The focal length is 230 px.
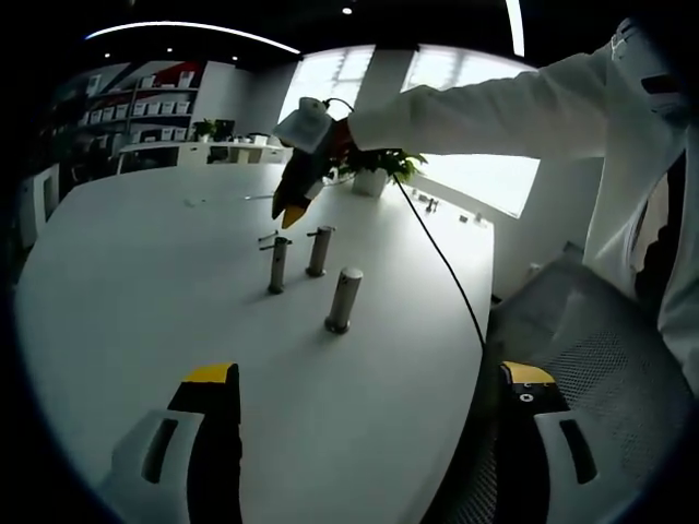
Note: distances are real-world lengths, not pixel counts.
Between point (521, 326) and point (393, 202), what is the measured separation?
0.787m

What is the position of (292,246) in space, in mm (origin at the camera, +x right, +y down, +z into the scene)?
(-113, -33, 355)

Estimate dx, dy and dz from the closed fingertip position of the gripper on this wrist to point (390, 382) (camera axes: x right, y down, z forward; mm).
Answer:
(21, 43, 69)

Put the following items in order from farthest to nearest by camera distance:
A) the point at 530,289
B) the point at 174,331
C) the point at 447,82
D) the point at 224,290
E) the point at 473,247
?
1. the point at 447,82
2. the point at 473,247
3. the point at 530,289
4. the point at 224,290
5. the point at 174,331

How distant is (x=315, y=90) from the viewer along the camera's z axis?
286.0 centimetres

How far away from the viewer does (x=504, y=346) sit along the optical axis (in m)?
0.271

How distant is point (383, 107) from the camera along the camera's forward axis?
0.266 meters

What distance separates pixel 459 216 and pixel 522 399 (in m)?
1.350

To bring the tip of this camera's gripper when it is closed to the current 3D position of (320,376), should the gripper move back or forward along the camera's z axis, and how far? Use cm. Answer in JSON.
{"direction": "forward", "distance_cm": 5.7}

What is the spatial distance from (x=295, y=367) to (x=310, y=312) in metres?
0.074

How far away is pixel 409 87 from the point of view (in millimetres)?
2112

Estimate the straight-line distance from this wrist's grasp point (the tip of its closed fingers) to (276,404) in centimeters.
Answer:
8.0

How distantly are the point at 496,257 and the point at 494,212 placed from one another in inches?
18.11

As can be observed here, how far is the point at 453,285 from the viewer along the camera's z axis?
40.2 cm

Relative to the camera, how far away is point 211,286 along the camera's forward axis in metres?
0.215

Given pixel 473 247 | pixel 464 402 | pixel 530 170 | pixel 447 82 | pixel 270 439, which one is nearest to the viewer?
pixel 270 439

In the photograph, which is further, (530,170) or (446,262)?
(530,170)

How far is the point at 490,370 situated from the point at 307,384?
0.756 feet

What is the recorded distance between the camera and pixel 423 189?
7.767ft

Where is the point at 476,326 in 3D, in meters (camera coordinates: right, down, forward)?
(0.164, 0.086, 0.298)

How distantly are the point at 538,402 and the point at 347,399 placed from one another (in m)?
0.138

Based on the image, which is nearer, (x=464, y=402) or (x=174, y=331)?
(x=174, y=331)

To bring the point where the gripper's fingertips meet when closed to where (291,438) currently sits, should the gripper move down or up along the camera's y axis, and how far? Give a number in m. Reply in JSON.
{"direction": "down", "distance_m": 0.055}

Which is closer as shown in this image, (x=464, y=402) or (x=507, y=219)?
(x=464, y=402)

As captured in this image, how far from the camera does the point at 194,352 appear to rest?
143 millimetres

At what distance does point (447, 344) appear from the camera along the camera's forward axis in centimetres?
25.1

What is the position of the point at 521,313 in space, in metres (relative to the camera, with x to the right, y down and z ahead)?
(0.238, 0.070, 0.283)
